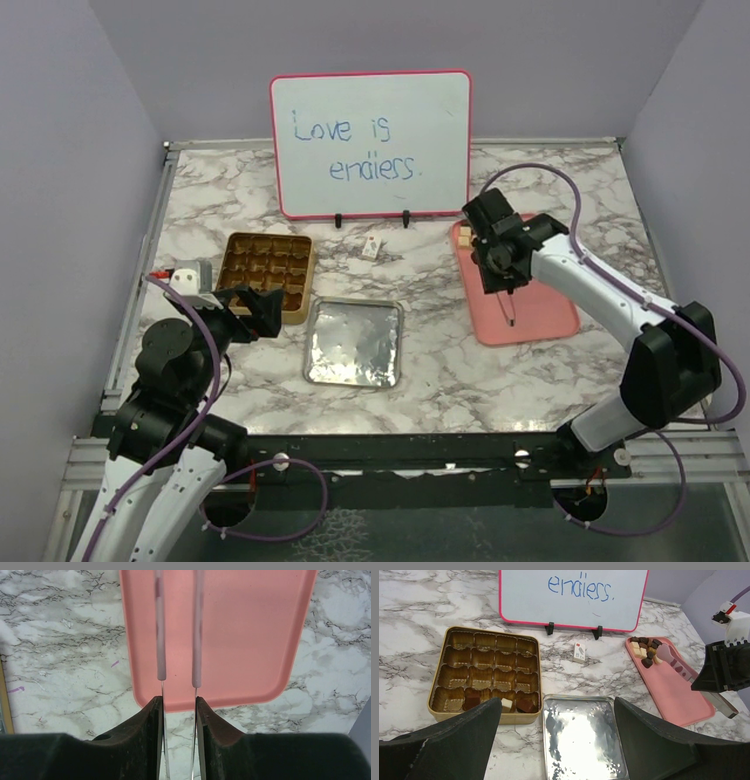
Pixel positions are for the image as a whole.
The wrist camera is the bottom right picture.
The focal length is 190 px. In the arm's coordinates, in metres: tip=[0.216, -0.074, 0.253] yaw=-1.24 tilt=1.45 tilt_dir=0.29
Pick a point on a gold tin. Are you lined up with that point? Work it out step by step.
Gold tin: at (486, 675)
Where the gripper would land, going straight down: (518, 757)
Offset right in the picture ≈ -0.083 m
Offset up in the picture ≈ 0.142 m
Picture right, in the arm's axes = (cos(yaw), sin(yaw)) = (cos(-1.24), sin(-1.24)) = (0.325, -0.946)
Picture up, in the arm's axes = (-sin(yaw), cos(yaw)) = (0.946, 0.325)
Move = offset right · picture right + offset up · picture up = -0.083 · (0.325, -0.946) + 0.142 · (0.946, 0.325) = (0.107, 0.125) m
Goal = tip + move = (0.216, -0.074) + (0.107, 0.125) = (0.323, 0.051) m
Distance to move = √(0.107² + 0.125²) = 0.165 m
Lined up (within 0.02 m)? 0.165 ≥ 0.02, so no
